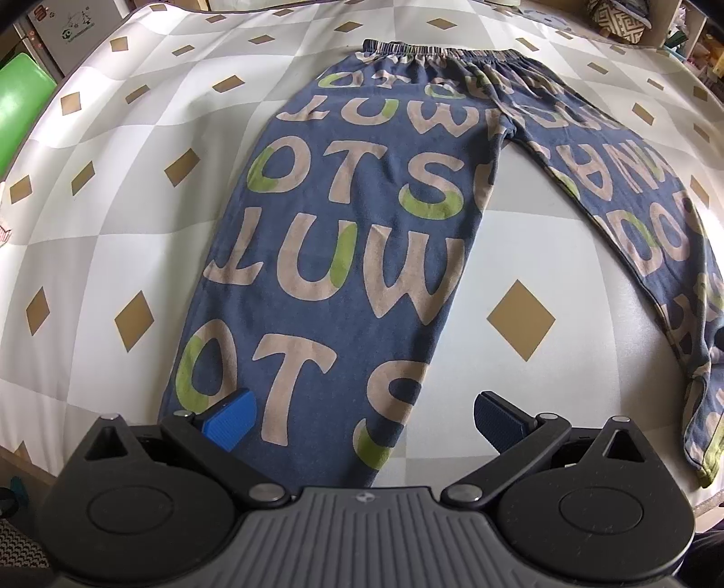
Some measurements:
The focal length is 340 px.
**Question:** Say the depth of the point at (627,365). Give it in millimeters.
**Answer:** The point at (627,365) lies at roughly 207 mm from the camera.

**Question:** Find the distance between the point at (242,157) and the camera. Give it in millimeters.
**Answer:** Along the camera's viewing axis, the point at (242,157) is 298 mm out.

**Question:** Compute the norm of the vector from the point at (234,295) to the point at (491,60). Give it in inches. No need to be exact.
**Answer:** distance from the point at (234,295) to the point at (491,60) is roughly 19 in

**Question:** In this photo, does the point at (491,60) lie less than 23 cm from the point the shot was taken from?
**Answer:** nope

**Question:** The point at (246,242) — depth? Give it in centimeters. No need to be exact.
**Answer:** In camera coordinates, the point at (246,242) has a depth of 25 cm.

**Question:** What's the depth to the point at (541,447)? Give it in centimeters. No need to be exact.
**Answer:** The distance from the camera to the point at (541,447) is 7 cm.

